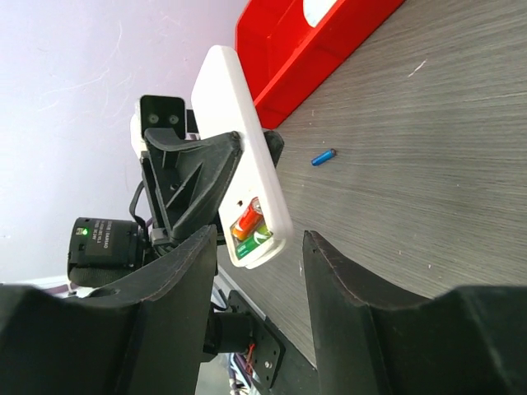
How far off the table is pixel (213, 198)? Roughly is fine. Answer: Around 22 cm
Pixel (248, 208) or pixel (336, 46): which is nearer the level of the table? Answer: Pixel (336, 46)
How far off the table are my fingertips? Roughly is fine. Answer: Around 21 cm
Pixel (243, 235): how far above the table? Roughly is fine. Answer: Around 20 cm
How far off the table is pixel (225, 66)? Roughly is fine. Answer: Around 23 cm
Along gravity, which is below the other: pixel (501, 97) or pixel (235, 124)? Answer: Pixel (501, 97)
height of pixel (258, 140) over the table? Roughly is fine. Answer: Around 21 cm
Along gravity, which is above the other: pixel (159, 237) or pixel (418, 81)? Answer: Pixel (159, 237)
